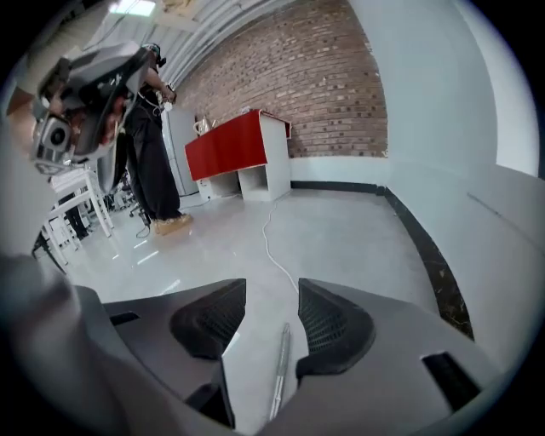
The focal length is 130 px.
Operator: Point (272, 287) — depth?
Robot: 0.347 m.
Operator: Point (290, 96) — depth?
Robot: 1.058 m.
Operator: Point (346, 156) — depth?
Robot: 1.060 m.
